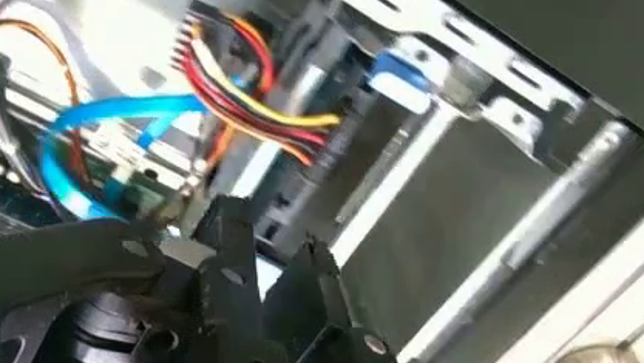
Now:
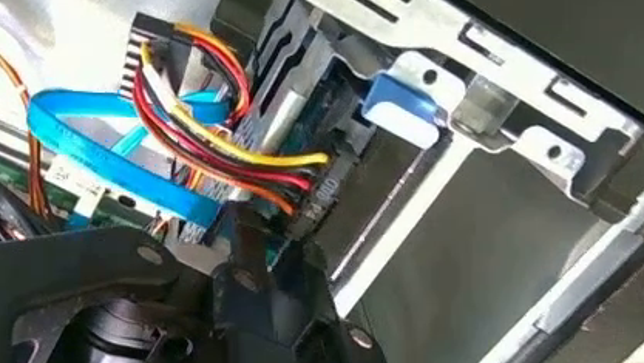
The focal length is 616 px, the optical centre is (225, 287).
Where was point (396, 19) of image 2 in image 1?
[397, 9]
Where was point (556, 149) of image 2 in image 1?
[519, 117]
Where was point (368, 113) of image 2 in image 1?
[372, 81]
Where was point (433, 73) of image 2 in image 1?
[424, 53]
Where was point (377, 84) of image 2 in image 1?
[380, 59]
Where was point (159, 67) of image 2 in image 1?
[206, 42]
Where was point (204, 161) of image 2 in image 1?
[239, 117]
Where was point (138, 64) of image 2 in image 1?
[188, 39]
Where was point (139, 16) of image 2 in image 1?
[193, 0]
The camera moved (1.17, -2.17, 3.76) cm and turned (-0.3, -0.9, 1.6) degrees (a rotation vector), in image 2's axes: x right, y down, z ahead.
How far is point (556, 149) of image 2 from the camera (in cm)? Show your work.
In image 1: (519, 117)
Lens distortion: small
Corrected for the turn = (519, 117) rotated by (0.3, 0.9, -1.6) degrees = (526, 104)
Parallax in y = 104 - 149 = -45 px
Pixels from centre = 104 - 287 = -183 px
Depth = (focal length * move down - pixels from centre * move ahead) / parallax = (616 * (-2.17) - (-183) * 3.76) / (-45) = (-1336.72 - (-688.08)) / (-45) = -648.64 / (-45) = 14.4 cm
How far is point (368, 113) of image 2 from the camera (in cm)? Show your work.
In image 1: (372, 81)
Lens distortion: small
Corrected for the turn = (372, 81) rotated by (0.3, 0.9, -1.6) degrees = (377, 72)
Parallax in y = 72 - 113 = -41 px
Pixels from centre = 72 - 287 = -215 px
Depth = (focal length * move down - pixels from centre * move ahead) / parallax = (616 * (-2.17) - (-215) * 3.76) / (-41) = (-1336.72 - (-808.4)) / (-41) = -528.32 / (-41) = 12.9 cm
